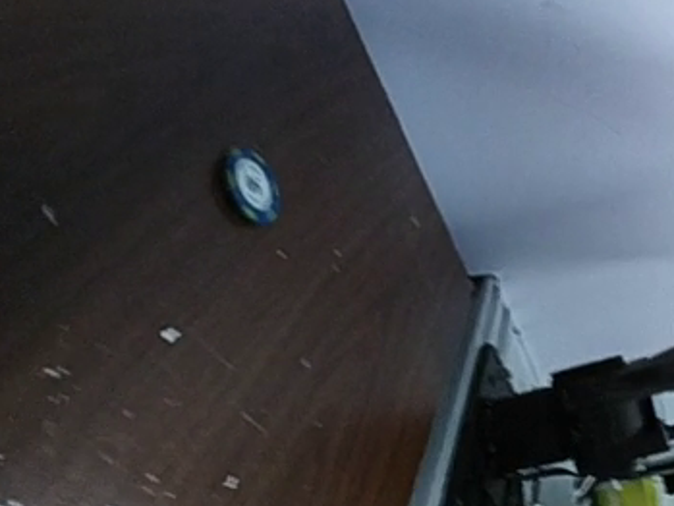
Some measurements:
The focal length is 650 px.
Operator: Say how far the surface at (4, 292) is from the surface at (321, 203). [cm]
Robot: approximately 23cm
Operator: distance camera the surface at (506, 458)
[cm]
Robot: approximately 48cm
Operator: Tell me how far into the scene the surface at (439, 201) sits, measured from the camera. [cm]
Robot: approximately 64cm
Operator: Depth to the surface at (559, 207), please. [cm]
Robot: approximately 61cm
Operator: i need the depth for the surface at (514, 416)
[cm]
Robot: approximately 48cm
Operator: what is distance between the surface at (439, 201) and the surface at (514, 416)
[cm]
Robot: approximately 25cm
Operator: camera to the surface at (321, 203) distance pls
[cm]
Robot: approximately 40cm
